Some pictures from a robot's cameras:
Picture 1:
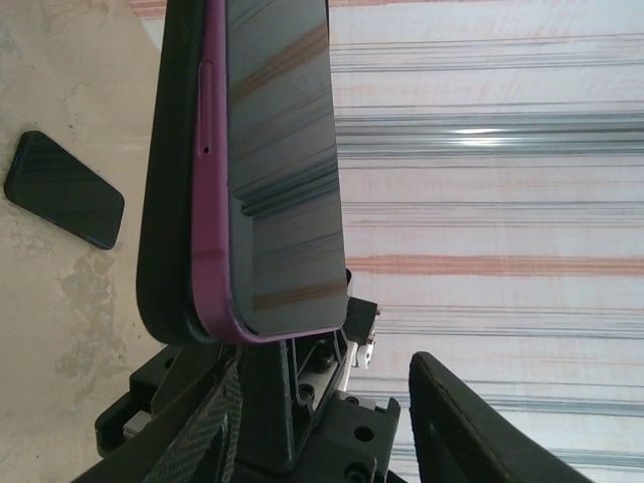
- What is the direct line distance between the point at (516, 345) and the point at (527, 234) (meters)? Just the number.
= 0.197
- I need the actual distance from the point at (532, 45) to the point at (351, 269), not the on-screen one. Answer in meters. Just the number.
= 0.443
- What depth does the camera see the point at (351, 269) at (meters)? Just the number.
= 0.705
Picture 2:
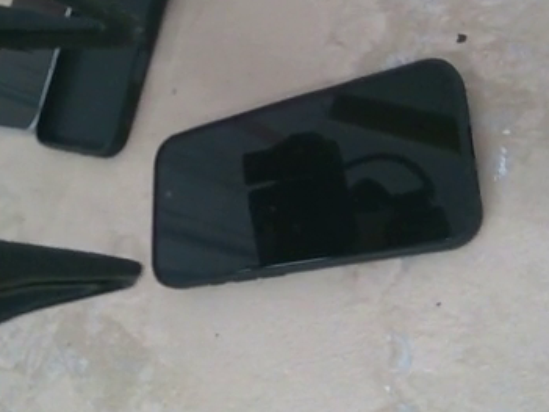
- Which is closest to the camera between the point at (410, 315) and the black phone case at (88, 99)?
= point at (410, 315)
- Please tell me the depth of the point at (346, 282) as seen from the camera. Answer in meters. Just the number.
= 0.242
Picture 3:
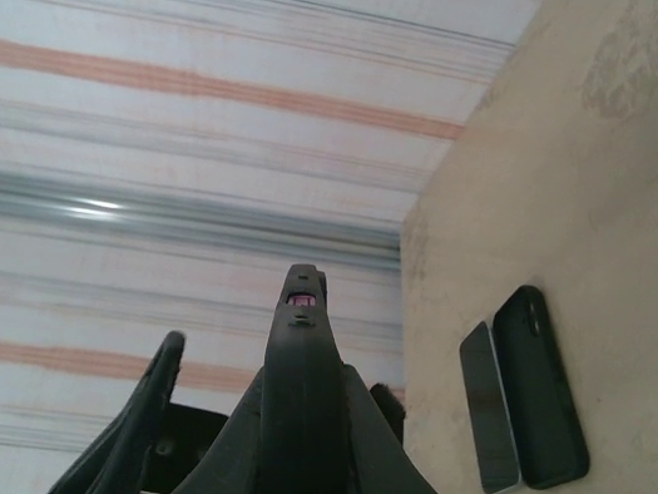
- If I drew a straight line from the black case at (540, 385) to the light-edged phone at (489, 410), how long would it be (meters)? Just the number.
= 0.080
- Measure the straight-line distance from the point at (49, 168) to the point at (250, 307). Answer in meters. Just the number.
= 0.389
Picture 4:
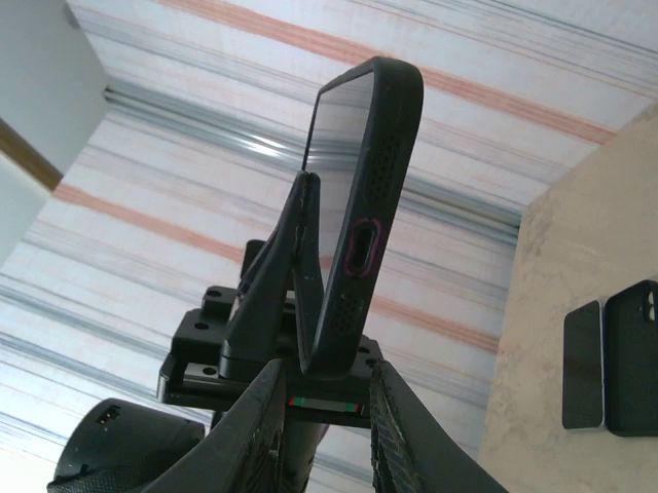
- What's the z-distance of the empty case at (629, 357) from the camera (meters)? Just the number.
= 0.406
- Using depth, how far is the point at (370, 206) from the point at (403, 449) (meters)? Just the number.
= 0.043
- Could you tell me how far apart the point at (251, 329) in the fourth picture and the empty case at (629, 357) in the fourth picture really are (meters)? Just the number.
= 0.424
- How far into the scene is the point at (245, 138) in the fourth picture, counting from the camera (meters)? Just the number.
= 0.886
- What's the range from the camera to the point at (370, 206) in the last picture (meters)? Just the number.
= 0.079
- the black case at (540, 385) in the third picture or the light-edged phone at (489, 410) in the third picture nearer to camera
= black case
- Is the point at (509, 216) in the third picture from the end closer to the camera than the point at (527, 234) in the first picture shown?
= Yes
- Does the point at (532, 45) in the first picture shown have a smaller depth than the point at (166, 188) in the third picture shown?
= Yes
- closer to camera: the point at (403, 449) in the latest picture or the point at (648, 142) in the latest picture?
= point at (403, 449) in the latest picture
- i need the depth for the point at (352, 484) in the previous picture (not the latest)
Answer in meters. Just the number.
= 0.062
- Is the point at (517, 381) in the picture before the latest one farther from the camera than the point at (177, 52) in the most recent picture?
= No
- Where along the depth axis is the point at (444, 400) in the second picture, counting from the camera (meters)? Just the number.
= 0.211
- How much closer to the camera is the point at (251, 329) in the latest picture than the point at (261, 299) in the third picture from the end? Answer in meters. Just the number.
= 0.100
